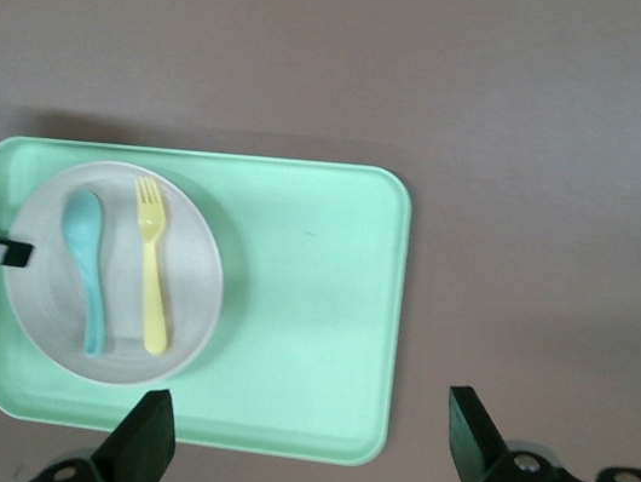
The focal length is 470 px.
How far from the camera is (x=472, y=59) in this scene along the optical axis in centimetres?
36.6

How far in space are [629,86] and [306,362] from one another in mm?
351

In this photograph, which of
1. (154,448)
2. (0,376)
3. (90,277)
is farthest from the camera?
(0,376)

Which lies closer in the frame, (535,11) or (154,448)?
(154,448)

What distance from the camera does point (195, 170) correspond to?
0.41 m

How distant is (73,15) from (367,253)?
1.073 ft

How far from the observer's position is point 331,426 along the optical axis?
425mm

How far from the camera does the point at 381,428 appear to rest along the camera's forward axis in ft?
1.36

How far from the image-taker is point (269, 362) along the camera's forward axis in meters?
0.42

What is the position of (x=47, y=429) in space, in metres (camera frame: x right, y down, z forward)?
(-0.263, 0.181, 0.467)

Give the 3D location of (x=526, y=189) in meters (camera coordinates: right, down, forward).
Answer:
(0.169, -0.042, 0.374)

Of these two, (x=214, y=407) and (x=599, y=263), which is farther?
(x=214, y=407)

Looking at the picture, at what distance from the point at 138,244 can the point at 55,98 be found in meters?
0.15

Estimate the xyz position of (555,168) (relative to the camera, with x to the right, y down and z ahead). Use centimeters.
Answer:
(19.1, -5.9, 36.9)

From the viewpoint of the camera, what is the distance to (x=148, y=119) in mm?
410

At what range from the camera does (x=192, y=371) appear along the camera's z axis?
0.44 meters

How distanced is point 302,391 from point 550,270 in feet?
0.78

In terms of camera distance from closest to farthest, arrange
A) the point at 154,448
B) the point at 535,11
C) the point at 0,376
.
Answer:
the point at 154,448 → the point at 535,11 → the point at 0,376

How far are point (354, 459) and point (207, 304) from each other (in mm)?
190

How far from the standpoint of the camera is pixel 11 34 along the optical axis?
41.7 centimetres

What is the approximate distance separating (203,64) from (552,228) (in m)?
0.32

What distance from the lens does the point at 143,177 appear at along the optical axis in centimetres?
40.6

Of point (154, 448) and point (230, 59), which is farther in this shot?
point (230, 59)
